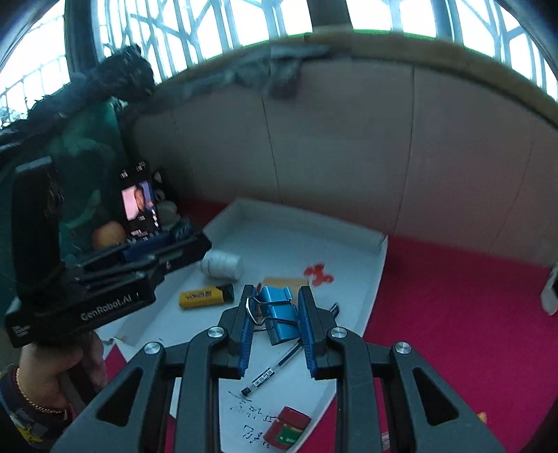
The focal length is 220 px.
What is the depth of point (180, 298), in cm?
26.5
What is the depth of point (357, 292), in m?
0.249
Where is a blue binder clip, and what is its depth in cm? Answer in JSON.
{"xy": [277, 314], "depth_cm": 10.9}
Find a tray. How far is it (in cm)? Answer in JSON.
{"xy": [314, 223], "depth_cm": 31.1}
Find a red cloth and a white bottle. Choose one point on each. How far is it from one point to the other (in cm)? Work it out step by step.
Red cloth: at (453, 314), depth ≈ 19.2 cm
White bottle: at (221, 265), depth ≈ 27.3 cm
Difference across the image ≈ 30.6 cm
Depth difference = 27.3 - 19.2 = 8.1 cm
Straight-line distance = √(difference across the image² + depth difference²) = √(30.6² + 8.1²) = 31.7 cm
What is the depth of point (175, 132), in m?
0.350
